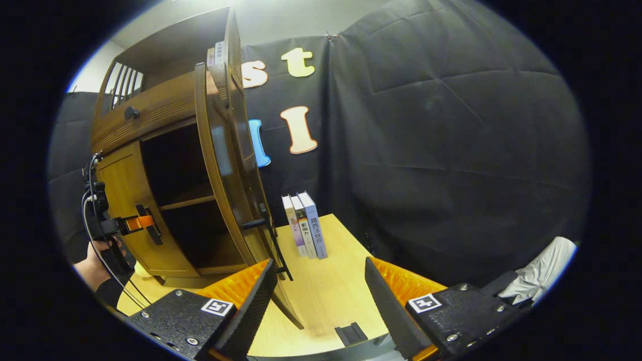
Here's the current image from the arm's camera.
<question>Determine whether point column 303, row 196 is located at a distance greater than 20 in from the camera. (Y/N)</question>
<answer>Y</answer>
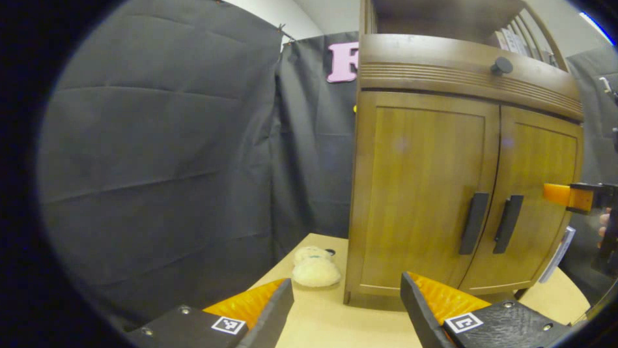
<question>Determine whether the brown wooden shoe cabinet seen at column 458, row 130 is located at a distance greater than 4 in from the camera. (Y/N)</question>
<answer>Y</answer>
